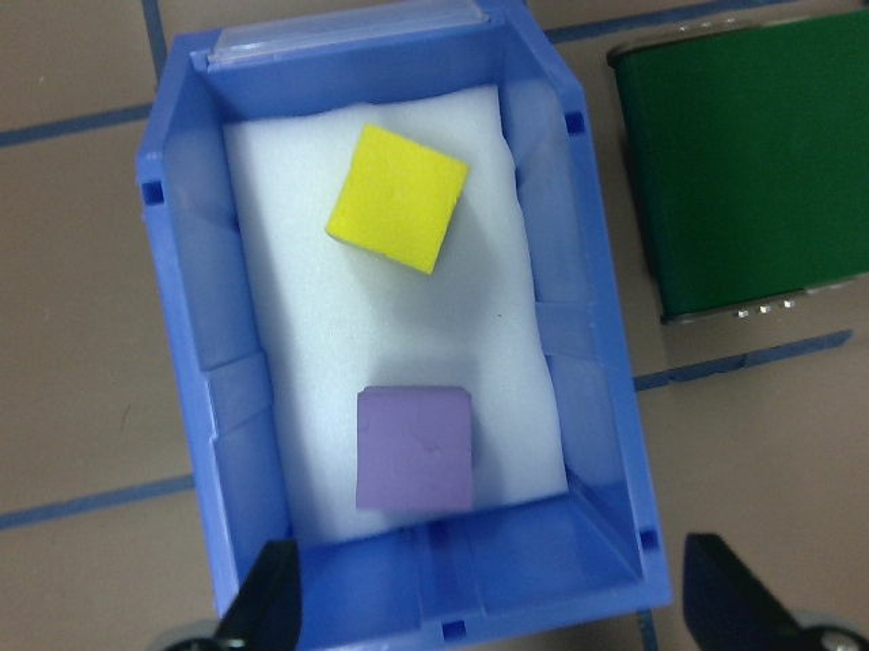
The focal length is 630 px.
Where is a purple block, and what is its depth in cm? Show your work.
Pixel: (416, 448)
Endpoints: (357, 454), (471, 454)
Size in pixels = 471 - 357 = 114 px
Physical size ≈ 6.0 cm
Distance from the camera = focal length * physical size / size in pixels = 630 * 6.0 / 114 = 33.2 cm
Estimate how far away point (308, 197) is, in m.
0.386
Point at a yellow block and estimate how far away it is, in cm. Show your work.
Pixel: (398, 198)
Endpoints: (377, 252), (419, 143)
Size in pixels = sqrt((419 - 377)^2 + (252 - 143)^2) = 117 px
Physical size ≈ 6.3 cm
Distance from the camera = focal length * physical size / size in pixels = 630 * 6.3 / 117 = 33.9 cm
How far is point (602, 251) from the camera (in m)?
0.295
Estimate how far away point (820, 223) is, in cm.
35.8
